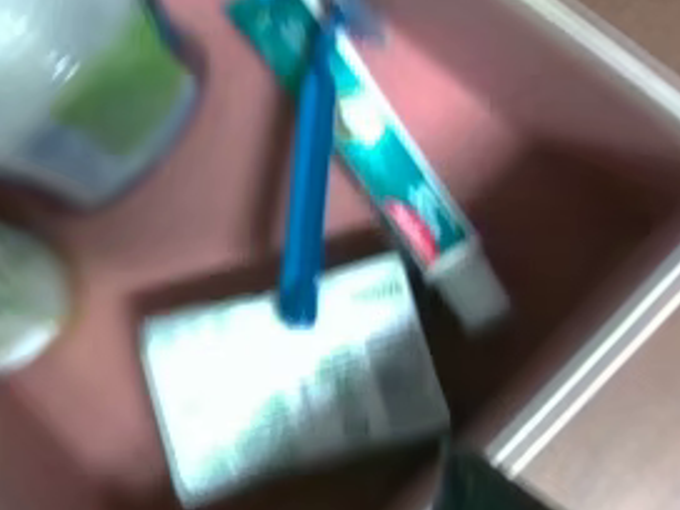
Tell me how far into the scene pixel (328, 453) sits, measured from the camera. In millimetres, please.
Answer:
250 millimetres
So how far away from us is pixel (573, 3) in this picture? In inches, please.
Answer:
11.5 inches
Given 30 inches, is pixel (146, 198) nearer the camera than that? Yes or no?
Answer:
yes
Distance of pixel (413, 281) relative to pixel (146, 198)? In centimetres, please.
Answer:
9.8 centimetres
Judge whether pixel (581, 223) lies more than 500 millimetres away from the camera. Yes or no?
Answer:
no
